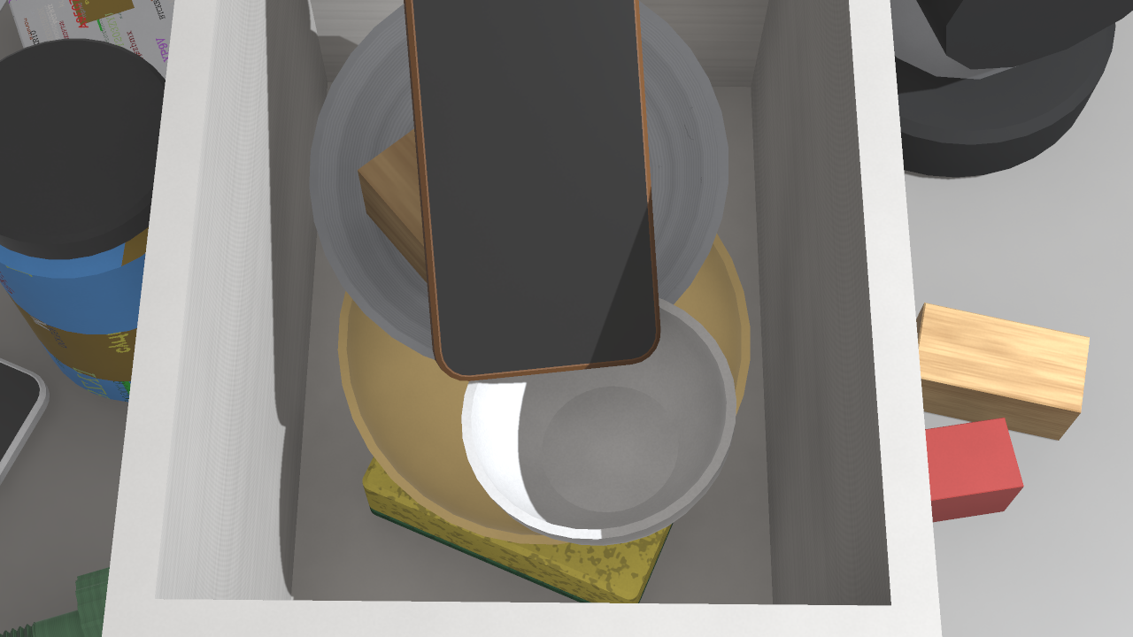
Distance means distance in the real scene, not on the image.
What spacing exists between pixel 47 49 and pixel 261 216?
0.092m

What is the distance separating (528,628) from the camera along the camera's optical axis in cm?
41.6

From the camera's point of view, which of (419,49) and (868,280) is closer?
(868,280)

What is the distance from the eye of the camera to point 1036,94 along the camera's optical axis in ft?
2.271

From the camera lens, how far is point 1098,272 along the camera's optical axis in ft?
2.296

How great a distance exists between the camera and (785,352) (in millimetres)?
613

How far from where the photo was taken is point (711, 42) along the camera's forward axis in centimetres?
69.8

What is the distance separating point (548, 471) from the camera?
1.822 ft

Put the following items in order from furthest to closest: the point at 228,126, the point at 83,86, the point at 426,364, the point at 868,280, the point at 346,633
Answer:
the point at 426,364
the point at 83,86
the point at 228,126
the point at 868,280
the point at 346,633

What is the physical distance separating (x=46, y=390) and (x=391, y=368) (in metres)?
0.146

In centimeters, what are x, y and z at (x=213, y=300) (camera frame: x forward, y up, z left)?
(48.7, 0.5, 9.9)

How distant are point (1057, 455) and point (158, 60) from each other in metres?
0.387

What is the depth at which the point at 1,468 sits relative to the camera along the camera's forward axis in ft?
2.144

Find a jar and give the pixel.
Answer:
(79,200)

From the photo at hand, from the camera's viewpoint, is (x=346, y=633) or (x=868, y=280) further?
(x=868, y=280)

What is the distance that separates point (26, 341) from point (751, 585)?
0.296 meters

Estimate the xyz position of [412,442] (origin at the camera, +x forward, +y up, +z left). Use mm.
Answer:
(611, -44, 54)

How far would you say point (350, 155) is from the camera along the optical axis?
595 mm
